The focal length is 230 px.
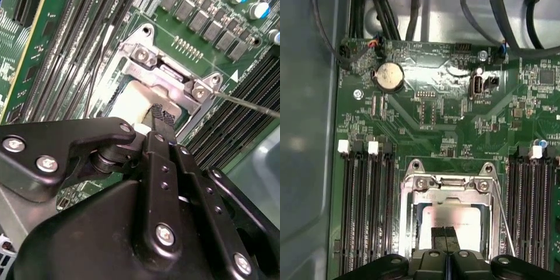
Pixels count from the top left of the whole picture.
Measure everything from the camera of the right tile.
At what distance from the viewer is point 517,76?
0.178 m

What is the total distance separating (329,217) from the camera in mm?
174

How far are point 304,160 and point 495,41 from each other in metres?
0.145

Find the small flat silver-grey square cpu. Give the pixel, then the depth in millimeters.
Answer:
[450, 216], 166 millimeters

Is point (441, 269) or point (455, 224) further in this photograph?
point (455, 224)

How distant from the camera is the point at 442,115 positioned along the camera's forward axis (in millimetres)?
178

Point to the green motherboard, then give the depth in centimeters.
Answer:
[437,111], 17.8 centimeters

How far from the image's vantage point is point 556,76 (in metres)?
0.178

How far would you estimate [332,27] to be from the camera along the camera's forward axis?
170mm

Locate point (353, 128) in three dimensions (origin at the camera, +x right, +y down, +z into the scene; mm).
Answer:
(-50, -9, 178)

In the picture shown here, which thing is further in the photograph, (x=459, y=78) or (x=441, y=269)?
(x=459, y=78)

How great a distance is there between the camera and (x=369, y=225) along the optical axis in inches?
6.81

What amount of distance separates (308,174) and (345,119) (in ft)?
0.165

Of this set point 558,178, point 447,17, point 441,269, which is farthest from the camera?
point 447,17

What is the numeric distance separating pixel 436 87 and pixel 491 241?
12.4 centimetres

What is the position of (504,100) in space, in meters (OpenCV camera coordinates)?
(0.066, -0.031, 0.178)

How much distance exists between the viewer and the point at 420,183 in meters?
0.170

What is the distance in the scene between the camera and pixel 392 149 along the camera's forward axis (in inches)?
6.49

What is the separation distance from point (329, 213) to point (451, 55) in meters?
0.152
